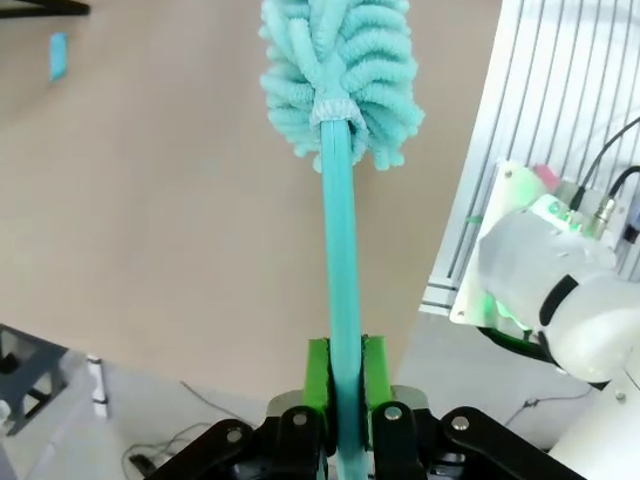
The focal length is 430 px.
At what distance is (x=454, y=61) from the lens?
355 mm

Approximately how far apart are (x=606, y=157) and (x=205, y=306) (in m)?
0.574

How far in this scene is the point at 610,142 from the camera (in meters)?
0.495

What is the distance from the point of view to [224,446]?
9.5cm

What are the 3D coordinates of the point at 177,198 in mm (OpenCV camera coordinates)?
(-140, -40, 403)

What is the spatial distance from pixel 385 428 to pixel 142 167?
14.68 inches

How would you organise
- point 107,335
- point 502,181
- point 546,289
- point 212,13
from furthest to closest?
point 502,181
point 107,335
point 546,289
point 212,13

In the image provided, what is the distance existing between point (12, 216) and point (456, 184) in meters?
0.498

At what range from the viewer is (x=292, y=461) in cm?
8.8

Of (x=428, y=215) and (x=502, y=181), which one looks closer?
(x=428, y=215)

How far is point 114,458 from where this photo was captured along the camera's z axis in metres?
1.751

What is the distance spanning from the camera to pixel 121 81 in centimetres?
36.4

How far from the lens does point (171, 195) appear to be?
40.2 centimetres

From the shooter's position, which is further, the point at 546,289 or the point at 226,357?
the point at 226,357

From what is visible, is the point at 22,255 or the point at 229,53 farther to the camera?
the point at 22,255

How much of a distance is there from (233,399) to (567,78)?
60.36 inches

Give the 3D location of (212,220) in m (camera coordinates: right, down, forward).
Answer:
(-0.105, -0.020, 0.410)

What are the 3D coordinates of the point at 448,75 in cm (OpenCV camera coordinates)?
(11.8, -15.1, 36.0)

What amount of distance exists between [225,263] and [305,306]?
3.69 inches

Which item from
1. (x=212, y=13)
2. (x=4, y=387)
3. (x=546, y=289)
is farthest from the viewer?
(x=4, y=387)

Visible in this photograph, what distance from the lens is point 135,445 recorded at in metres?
1.702

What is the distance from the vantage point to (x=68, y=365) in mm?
1572

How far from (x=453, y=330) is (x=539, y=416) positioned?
2.295 feet
